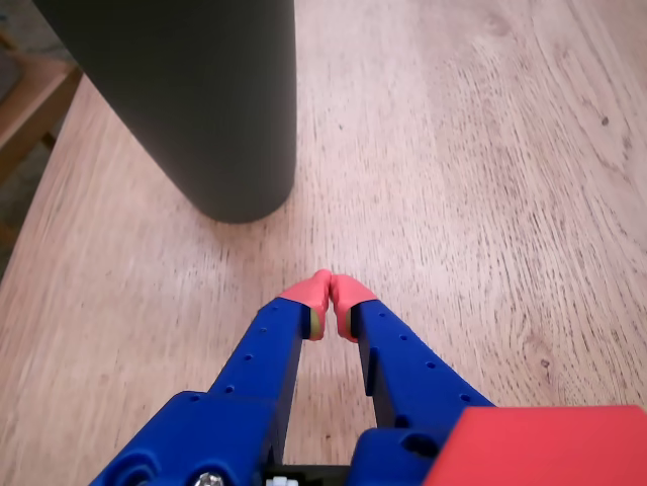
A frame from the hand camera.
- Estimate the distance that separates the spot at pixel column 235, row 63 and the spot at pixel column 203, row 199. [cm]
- It's about 9.9 centimeters.
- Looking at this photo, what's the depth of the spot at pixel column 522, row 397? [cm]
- About 26.1 centimeters.
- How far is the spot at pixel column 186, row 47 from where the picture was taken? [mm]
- It's 176 millimeters away.
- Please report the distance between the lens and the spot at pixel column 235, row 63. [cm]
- Looks like 19.5 centimeters.
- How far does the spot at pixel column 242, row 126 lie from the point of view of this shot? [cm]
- 23.0 centimeters from the camera.
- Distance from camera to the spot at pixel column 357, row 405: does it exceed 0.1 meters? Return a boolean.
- true
